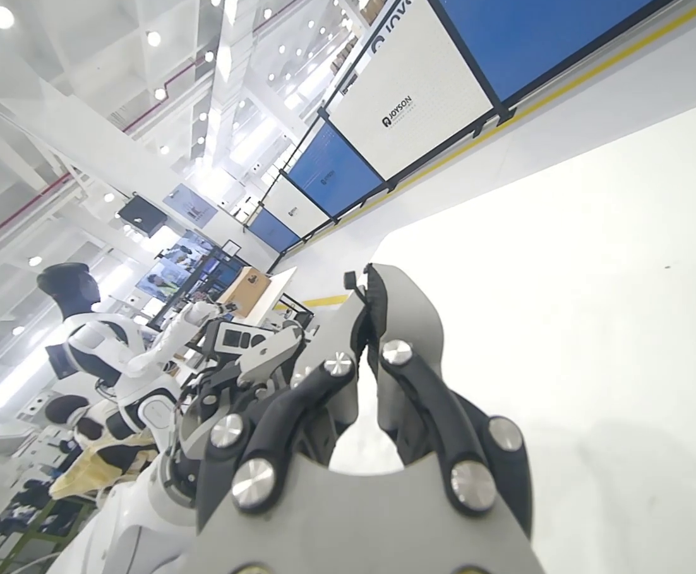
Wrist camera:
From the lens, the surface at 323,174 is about 364.3 cm away.
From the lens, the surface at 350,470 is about 35.4 cm away.
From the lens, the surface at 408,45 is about 203.0 cm away.
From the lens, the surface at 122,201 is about 540.1 cm away.
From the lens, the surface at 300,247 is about 504.0 cm away.
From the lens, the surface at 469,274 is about 40.3 cm away.
